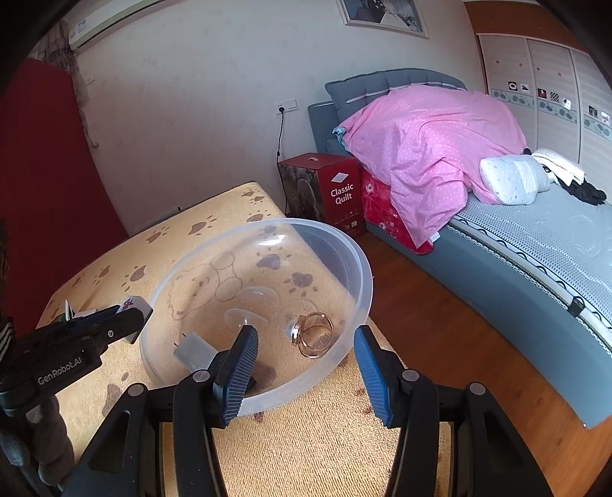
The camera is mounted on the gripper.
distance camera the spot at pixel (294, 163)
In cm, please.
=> roughly 137.9 cm
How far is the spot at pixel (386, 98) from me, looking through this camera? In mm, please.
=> roughly 1190 mm
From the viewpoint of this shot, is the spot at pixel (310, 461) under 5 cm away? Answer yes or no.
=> no
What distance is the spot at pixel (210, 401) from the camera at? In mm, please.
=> roughly 67 mm
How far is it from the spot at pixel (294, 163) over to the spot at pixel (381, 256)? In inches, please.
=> roughly 30.9 in
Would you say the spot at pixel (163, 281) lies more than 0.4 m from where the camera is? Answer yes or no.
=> no
